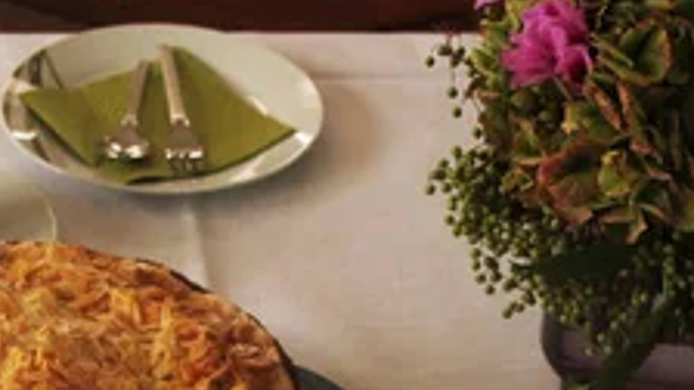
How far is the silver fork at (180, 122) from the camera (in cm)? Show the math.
Edge pixels: (173, 48), (183, 177)
Actual size ~ 9.8 cm
Size in pixels = sqrt((183 - 173)**2 + (177 - 48)**2) = 129 px
Focal length ~ 2020 px
Distance = focal length * actual size / size in pixels = 2020 * 9.8 / 129 = 153.5 cm
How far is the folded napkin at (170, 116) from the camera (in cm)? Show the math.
Edge pixels: (13, 97), (293, 135)
Actual size ~ 21.7 cm
Size in pixels = sqrt((293 - 13)**2 + (135 - 97)**2) = 283 px
Distance = focal length * actual size / size in pixels = 2020 * 21.7 / 283 = 154.9 cm
